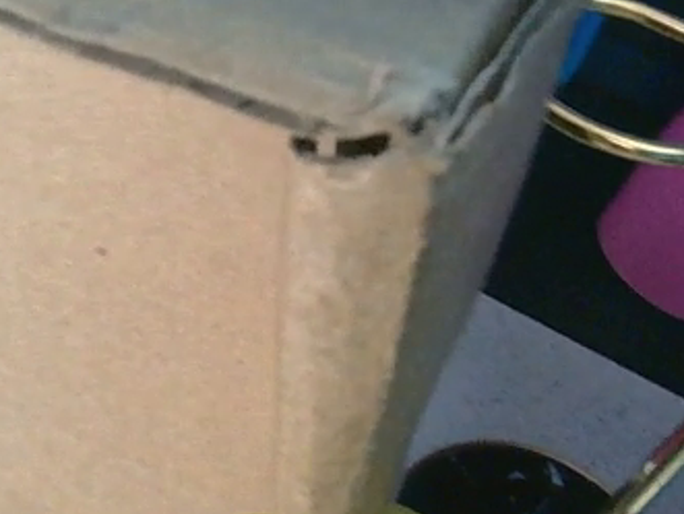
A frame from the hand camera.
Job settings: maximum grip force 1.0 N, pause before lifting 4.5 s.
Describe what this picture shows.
A close-up of the corner of a tan cardboard box, with shiny gold-coloured metal rods or rings, a rounded magenta object and dark and grey surfaces to its right.
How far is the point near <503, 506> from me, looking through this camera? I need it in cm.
Roughly 40.6cm.
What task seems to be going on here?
The camera seems to be held close to a cardboard box, perhaps to inspect or handle it, but the exact task isn't clear.
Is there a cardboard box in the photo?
Yes, a cardboard box is in view.
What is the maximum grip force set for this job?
The maximum grip force is set to 1.0 N.
